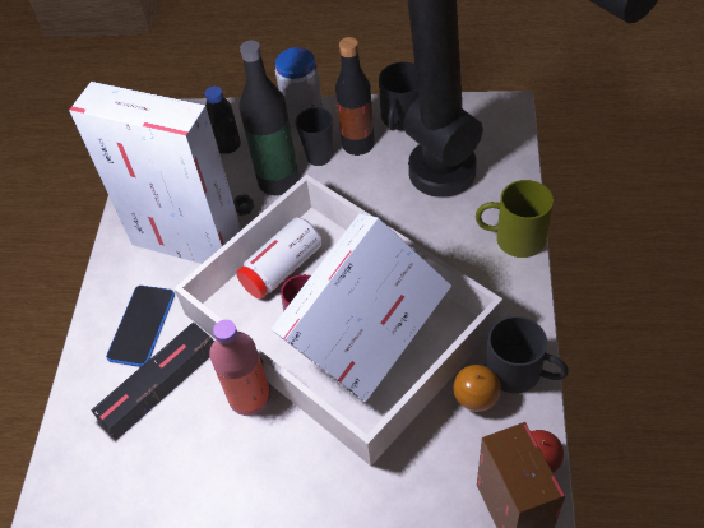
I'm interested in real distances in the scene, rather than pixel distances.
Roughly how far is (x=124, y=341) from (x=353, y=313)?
1.323 ft

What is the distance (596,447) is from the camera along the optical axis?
211.1cm

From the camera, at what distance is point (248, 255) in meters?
1.405

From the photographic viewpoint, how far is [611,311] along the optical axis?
7.666 feet

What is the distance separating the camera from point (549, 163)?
2669 millimetres

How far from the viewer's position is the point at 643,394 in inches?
86.03

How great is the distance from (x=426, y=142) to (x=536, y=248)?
24.6cm

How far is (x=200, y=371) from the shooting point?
1304 millimetres

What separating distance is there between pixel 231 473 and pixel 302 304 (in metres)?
0.267

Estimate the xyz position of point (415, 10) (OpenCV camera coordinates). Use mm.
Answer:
(87, -350, 1181)

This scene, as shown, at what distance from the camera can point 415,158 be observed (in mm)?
1485

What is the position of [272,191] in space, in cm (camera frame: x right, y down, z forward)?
(-14.1, -12.7, 150.0)

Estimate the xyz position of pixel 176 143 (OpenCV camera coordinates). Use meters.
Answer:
(-0.245, -0.168, 1.179)

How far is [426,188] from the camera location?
57.56 inches

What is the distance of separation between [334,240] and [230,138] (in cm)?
29.6

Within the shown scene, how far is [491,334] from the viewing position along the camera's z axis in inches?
48.08

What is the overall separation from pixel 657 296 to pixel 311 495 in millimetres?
1495

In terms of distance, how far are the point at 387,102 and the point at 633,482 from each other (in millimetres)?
1138
